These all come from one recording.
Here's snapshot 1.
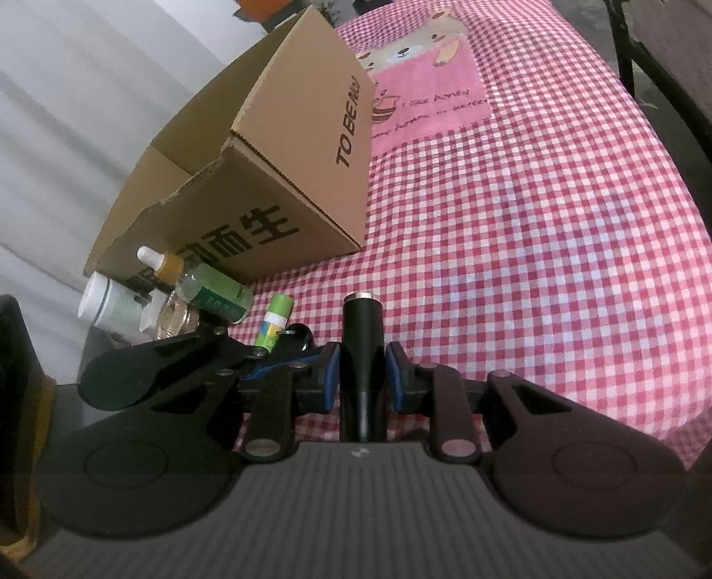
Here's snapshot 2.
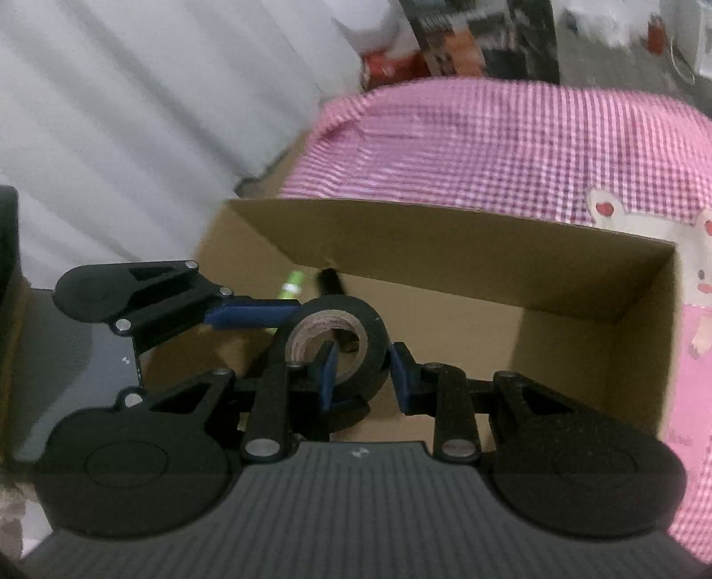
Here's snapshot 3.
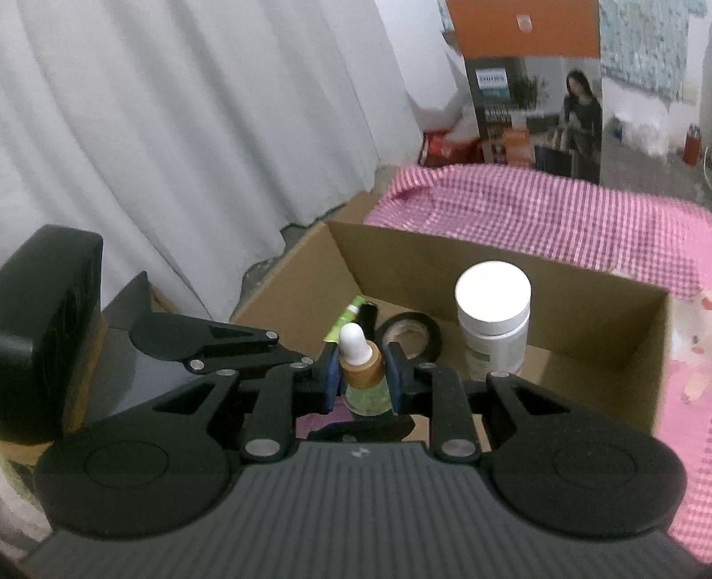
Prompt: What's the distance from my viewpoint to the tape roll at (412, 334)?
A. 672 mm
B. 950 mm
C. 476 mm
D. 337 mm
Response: D

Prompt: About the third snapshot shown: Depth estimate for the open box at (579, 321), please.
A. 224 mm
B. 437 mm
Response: A

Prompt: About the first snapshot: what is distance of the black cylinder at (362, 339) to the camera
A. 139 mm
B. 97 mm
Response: A

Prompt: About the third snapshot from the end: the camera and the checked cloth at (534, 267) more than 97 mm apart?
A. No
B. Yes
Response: B

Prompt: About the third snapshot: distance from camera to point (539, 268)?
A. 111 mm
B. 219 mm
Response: B

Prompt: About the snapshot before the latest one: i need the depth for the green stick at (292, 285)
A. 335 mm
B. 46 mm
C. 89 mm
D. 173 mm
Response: A

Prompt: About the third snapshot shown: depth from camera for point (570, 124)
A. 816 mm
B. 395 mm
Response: A

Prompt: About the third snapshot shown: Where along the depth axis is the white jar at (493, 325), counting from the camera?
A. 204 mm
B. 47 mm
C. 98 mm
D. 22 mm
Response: A

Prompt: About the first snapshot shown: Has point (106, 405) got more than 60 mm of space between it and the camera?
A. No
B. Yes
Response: B

